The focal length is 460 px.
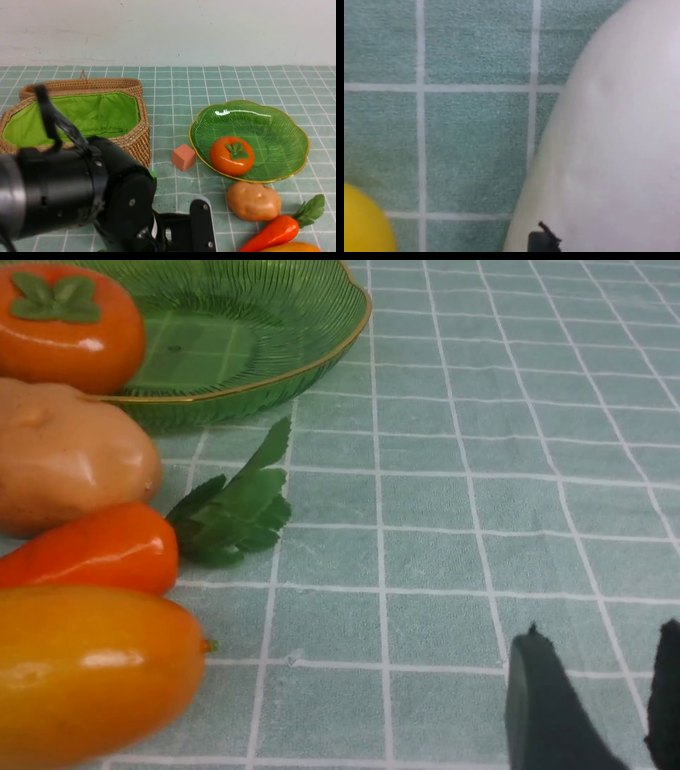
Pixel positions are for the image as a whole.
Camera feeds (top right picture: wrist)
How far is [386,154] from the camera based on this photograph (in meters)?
0.16

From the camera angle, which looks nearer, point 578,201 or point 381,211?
point 578,201

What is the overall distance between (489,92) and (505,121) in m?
0.01

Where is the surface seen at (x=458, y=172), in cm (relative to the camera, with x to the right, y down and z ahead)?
(-2.0, 1.7, 16.6)

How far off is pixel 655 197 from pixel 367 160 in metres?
0.10

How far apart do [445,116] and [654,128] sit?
0.07 meters

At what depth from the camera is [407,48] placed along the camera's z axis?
0.16m

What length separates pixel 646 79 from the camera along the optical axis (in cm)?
12.4

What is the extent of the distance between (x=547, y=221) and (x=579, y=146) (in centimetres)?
2.4

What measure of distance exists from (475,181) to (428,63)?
4.6 cm

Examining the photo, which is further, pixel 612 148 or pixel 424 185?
pixel 424 185

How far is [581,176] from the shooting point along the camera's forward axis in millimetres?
128

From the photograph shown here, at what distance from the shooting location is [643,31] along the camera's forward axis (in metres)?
0.13

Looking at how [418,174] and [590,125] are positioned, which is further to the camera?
[418,174]

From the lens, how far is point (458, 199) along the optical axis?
167 millimetres

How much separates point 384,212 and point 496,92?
6.1 cm

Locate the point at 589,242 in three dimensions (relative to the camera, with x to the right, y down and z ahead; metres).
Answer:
(0.022, 0.032, 0.127)

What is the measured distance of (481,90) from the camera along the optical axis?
16.3cm

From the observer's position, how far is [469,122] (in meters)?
0.16

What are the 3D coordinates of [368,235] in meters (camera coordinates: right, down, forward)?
(-0.045, 0.034, 0.139)

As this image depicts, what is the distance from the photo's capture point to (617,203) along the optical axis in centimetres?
12.4
